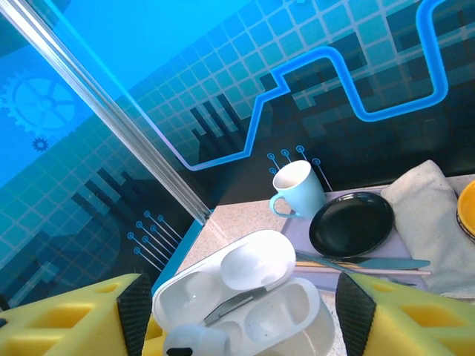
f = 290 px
Prompt: Using the pale mug as the anchor, say whether the cloth at pixel (421, 196) is right or left of it in the image. Answer in JSON.
Response: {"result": "right"}

Prompt: Given a maximum jaw aperture of 70mm, is the pale mug too wide to be grasped between the jaws? Answer in JSON.
Response: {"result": true}

Prompt: Compared with 190mm, is the black plate at pixel (353, 222) narrower? Answer in JSON.
Response: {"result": true}

